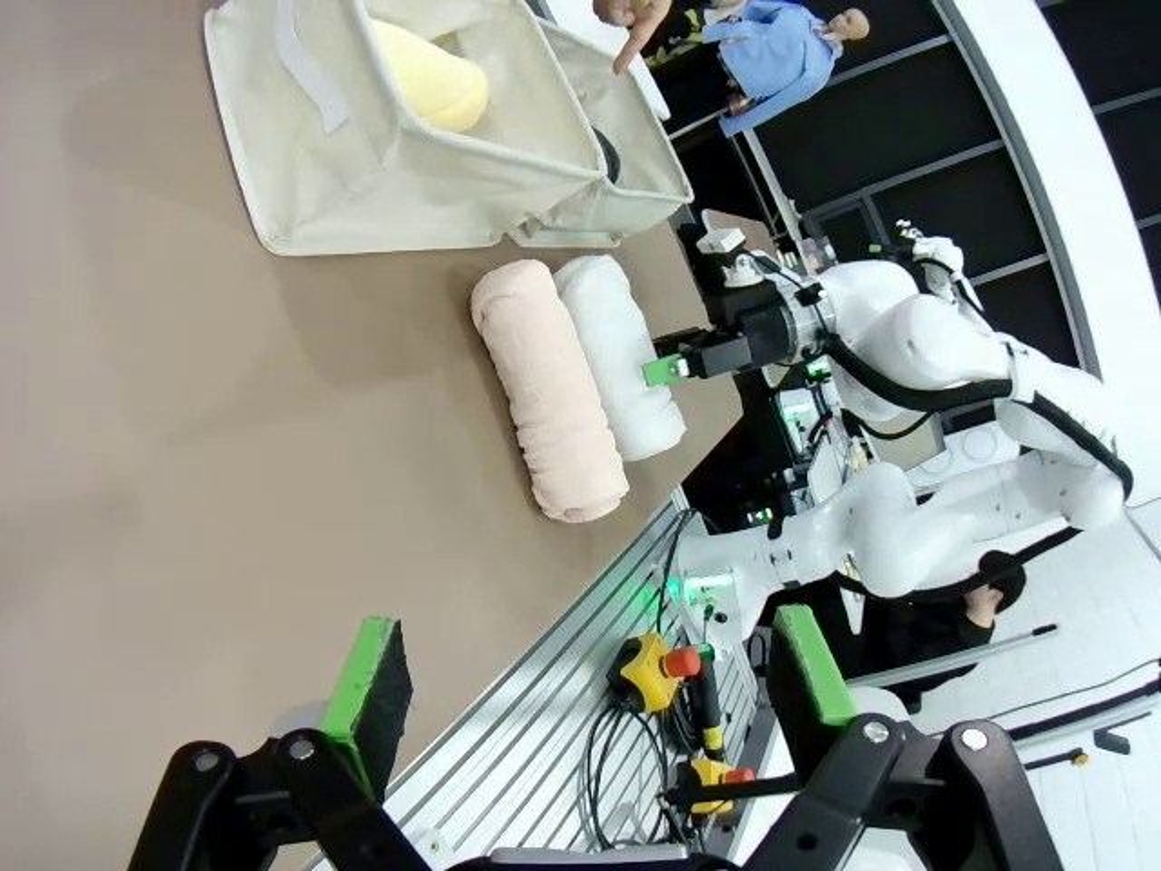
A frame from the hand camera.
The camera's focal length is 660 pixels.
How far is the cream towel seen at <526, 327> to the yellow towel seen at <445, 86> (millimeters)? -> About 216 millimeters.
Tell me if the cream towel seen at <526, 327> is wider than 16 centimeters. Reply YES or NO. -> NO
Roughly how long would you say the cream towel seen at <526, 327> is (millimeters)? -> Around 213 millimeters, longest side.
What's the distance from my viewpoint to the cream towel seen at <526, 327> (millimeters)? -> Roughly 507 millimeters.
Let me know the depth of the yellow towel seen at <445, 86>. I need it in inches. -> Its depth is about 18.8 inches.
